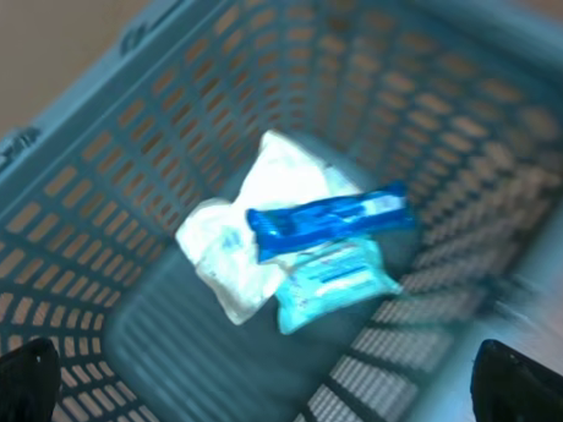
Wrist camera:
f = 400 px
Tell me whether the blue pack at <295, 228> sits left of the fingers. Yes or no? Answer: no
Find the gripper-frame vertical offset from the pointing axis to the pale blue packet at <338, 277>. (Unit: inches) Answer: down by 6.5 inches
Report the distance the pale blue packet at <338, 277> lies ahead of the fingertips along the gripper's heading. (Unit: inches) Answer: 11.1 inches
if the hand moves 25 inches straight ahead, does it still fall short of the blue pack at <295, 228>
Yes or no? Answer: no
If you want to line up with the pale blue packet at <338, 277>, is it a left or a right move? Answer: right
